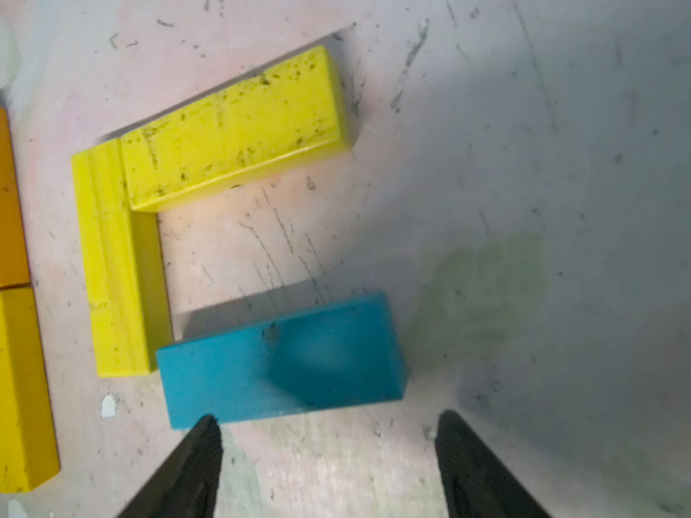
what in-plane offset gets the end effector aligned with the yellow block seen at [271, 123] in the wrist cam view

0.7 inches left; 2.7 inches up

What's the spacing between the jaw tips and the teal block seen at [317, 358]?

0.7 inches

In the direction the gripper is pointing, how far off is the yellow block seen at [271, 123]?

2.1 inches

